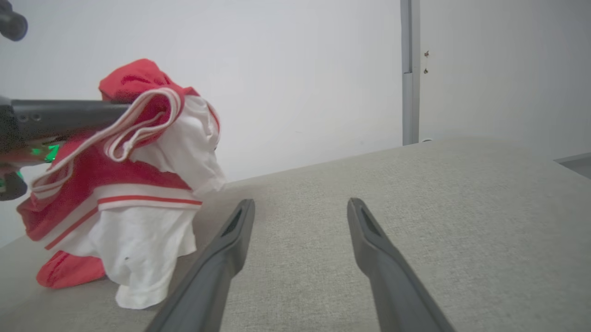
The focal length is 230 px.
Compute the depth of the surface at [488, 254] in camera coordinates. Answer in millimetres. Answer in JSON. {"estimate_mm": 192}
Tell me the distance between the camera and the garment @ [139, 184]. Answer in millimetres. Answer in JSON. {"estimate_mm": 187}
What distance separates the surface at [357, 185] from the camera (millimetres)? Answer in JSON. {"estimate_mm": 322}
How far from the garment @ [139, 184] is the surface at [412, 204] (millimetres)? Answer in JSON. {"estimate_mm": 278}
